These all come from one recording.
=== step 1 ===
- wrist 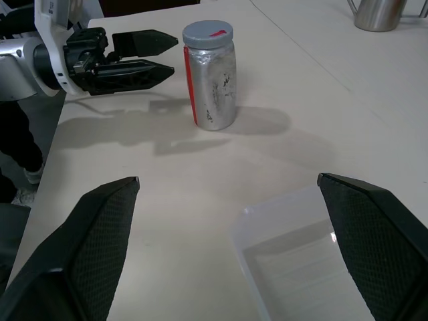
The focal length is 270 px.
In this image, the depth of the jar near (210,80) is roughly 28.6 cm.
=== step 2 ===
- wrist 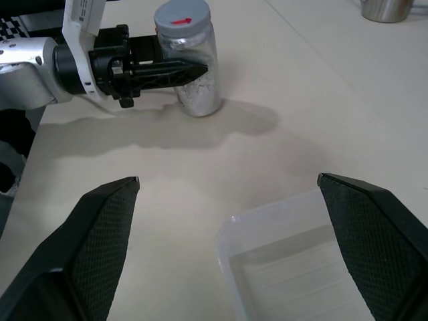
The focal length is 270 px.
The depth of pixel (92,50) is 24.3 cm.
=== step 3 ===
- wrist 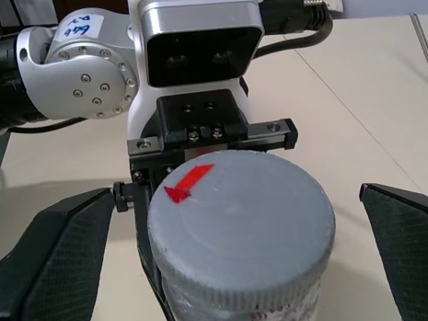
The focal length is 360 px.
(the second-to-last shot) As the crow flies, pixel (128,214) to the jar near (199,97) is 23.1 cm.
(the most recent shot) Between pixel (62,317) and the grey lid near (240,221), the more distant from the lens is the grey lid near (240,221).
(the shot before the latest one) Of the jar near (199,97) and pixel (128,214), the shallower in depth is pixel (128,214).
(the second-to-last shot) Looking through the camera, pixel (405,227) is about 6.3 cm away.
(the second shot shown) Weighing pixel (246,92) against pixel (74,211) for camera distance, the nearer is pixel (74,211).
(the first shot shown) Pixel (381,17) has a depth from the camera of 48.2 cm.
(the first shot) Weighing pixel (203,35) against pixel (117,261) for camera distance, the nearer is pixel (117,261).
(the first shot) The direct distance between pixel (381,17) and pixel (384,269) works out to 57.1 cm.
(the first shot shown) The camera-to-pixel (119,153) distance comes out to 32.6 cm.
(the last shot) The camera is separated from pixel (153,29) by 11.8 cm.
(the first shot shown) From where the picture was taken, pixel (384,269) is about 6.7 cm away.
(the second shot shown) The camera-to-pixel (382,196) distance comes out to 7.3 cm.
